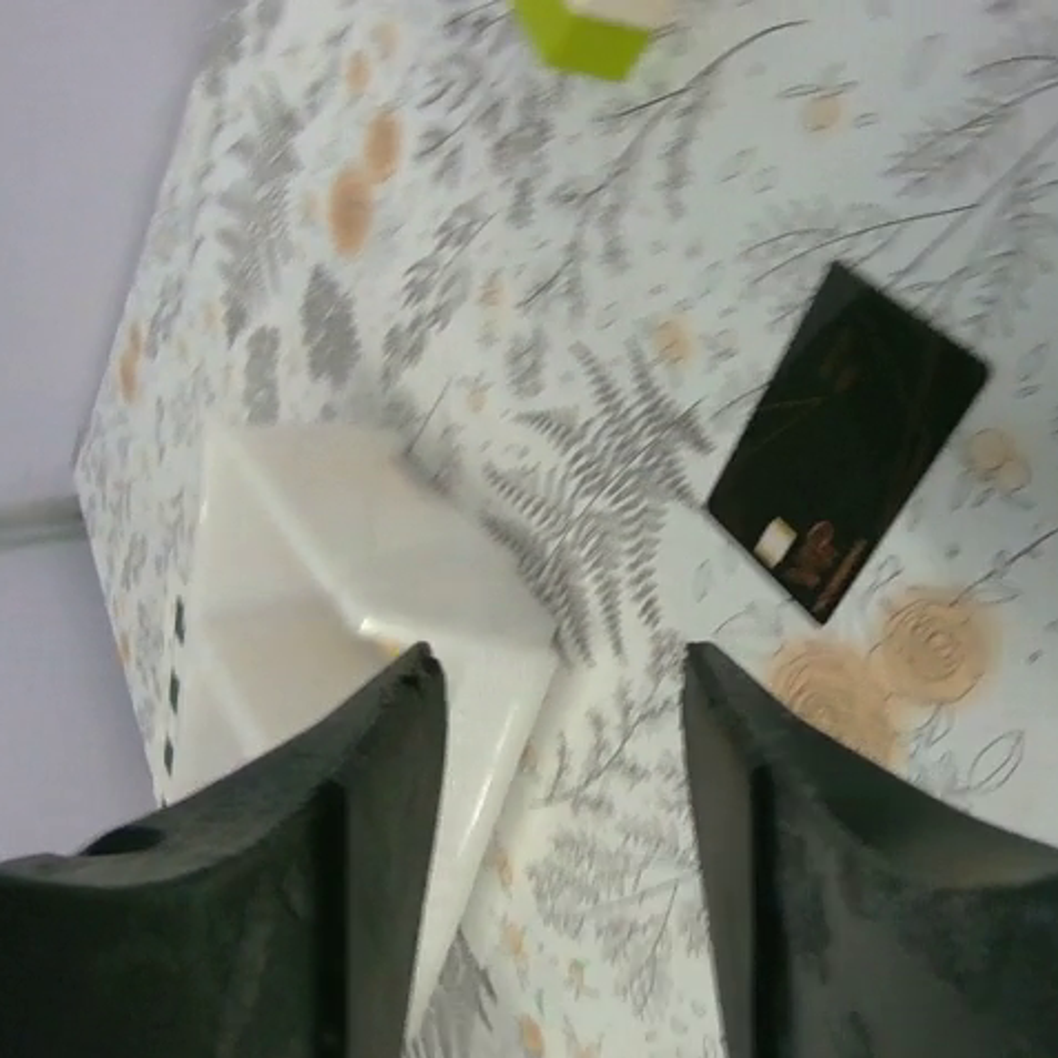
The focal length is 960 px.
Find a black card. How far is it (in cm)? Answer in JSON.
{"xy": [875, 387], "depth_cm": 24.3}
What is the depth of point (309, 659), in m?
0.437
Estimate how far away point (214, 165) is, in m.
0.553
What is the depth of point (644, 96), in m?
0.289
